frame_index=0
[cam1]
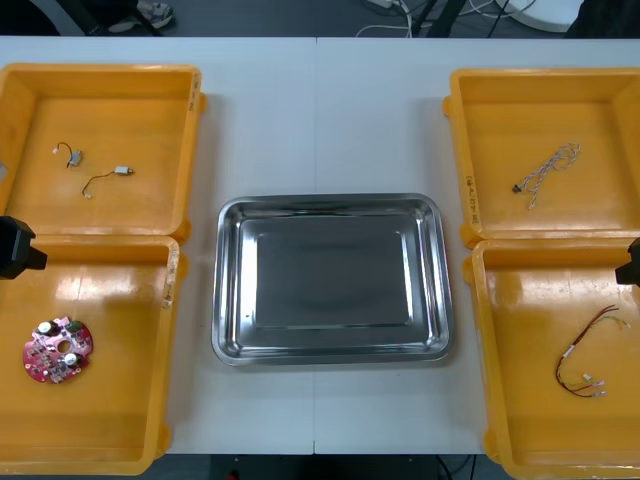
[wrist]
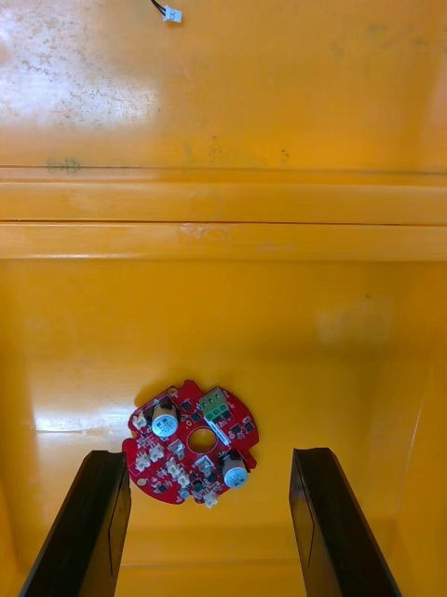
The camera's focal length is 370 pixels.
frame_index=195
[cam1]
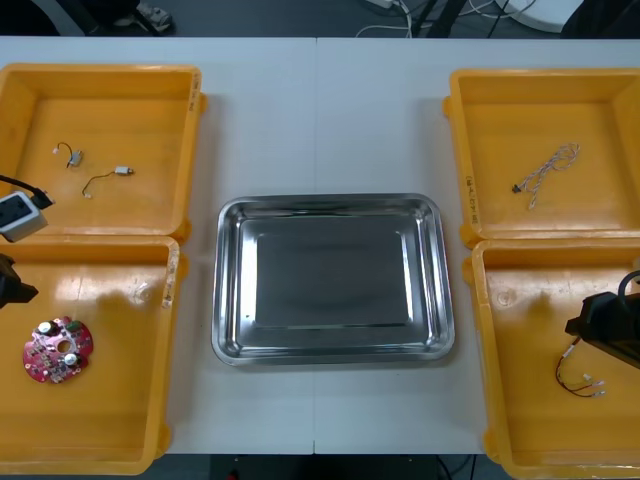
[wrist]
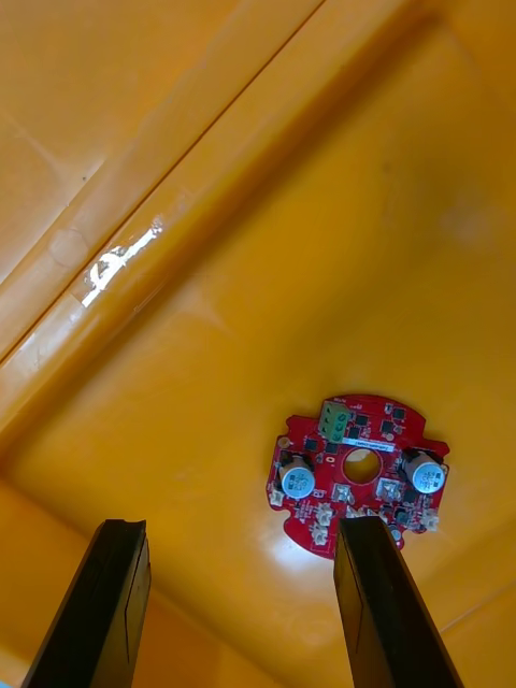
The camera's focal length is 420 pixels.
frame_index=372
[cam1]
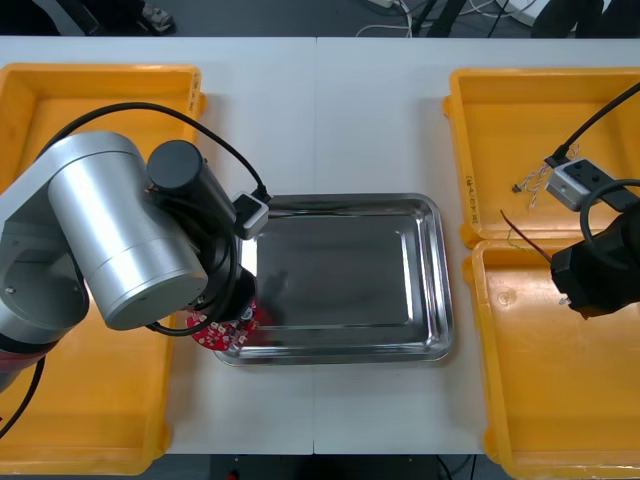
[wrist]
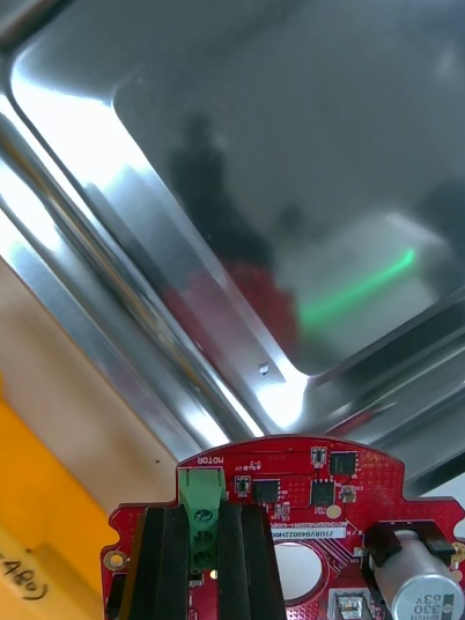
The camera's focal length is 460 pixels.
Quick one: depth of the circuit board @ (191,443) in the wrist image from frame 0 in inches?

Approx. 9.8 inches

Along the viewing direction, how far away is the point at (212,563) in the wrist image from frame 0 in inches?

Approx. 11.7 inches

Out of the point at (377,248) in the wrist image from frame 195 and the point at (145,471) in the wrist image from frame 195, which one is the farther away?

The point at (145,471) in the wrist image from frame 195

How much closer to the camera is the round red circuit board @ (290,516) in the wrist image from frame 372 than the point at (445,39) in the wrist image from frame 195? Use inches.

2.0 inches

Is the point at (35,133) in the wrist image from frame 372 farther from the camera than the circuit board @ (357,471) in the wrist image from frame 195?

No

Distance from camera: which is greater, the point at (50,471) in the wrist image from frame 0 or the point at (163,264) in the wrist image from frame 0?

The point at (50,471) in the wrist image from frame 0

